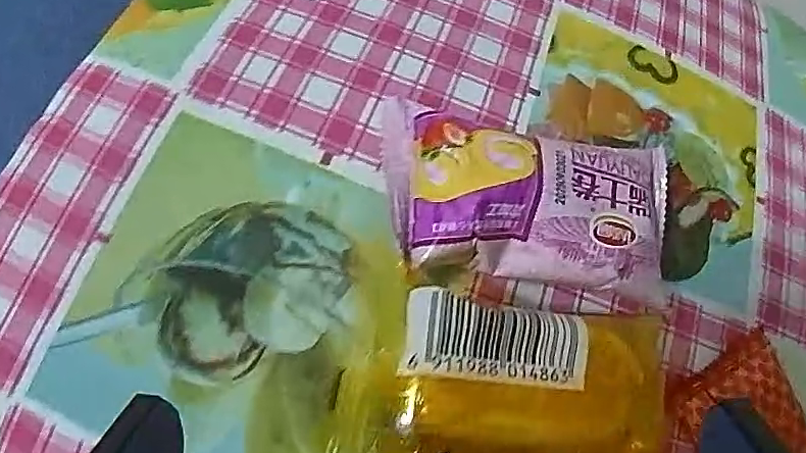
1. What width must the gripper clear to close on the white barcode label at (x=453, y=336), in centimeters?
The white barcode label at (x=453, y=336) is approximately 1.9 centimeters in width.
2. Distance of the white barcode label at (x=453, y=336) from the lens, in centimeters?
The distance between the lens and the white barcode label at (x=453, y=336) is 15.8 centimeters.
